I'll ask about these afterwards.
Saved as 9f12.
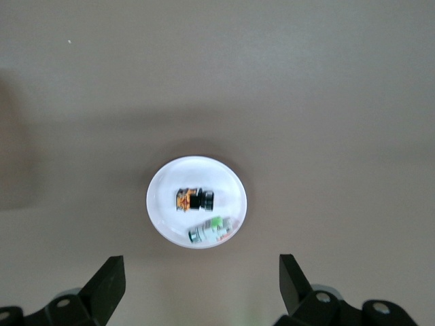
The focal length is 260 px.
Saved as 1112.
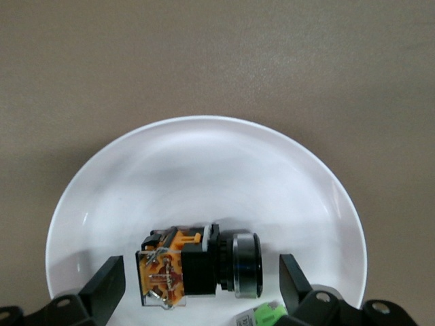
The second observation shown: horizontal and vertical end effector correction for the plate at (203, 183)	right 0.1 in, then up 1.9 in
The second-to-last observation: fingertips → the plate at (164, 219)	13.9 in
